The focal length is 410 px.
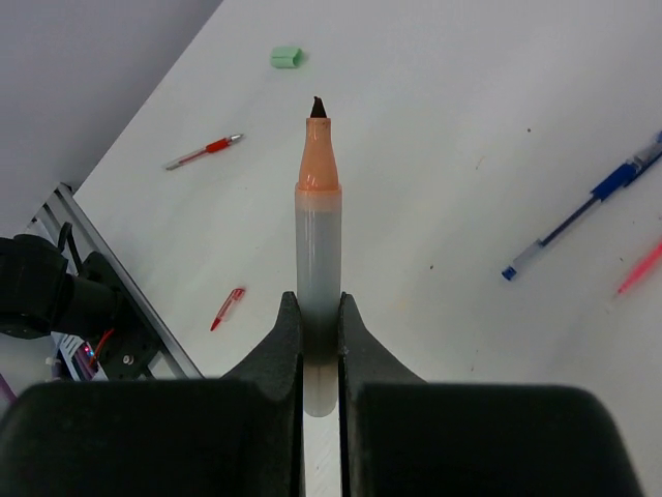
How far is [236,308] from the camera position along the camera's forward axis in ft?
1.31

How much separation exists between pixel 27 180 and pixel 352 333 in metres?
0.72

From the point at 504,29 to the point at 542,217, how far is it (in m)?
0.20

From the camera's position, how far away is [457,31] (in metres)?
0.40

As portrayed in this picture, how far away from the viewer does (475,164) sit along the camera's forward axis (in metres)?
0.34

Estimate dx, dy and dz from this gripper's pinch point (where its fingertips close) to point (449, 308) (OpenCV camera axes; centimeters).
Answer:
(9.2, 2.3, 15.5)

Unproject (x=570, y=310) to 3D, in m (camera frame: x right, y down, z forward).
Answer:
(0.161, 0.040, 0.267)

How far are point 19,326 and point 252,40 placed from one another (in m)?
0.44

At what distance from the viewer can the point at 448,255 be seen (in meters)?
0.32

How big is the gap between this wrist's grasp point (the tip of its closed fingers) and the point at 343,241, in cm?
22.2

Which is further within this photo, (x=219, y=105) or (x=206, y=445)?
(x=219, y=105)

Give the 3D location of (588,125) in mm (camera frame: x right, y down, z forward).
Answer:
(198, -95, 306)

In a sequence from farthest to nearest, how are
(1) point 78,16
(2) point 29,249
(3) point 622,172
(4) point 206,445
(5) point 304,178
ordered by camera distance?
1. (1) point 78,16
2. (2) point 29,249
3. (3) point 622,172
4. (5) point 304,178
5. (4) point 206,445

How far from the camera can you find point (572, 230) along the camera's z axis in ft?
0.93

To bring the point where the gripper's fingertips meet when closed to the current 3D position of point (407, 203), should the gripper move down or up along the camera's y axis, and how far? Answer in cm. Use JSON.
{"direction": "up", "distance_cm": 6.1}

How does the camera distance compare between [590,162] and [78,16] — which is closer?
[590,162]

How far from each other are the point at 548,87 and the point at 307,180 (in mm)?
309

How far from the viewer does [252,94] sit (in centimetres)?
51.0

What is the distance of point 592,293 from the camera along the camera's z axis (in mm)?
265

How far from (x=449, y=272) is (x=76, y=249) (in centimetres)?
47.3

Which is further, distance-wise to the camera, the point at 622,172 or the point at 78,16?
the point at 78,16

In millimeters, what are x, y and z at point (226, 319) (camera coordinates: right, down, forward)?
(-102, 69, 399)

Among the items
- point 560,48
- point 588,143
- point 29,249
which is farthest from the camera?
point 29,249

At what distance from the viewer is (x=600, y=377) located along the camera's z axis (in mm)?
247

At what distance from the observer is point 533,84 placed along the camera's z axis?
1.110ft

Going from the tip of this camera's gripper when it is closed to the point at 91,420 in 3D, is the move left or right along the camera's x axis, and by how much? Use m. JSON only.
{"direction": "left", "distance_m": 0.018}

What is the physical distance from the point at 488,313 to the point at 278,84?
36.7 centimetres
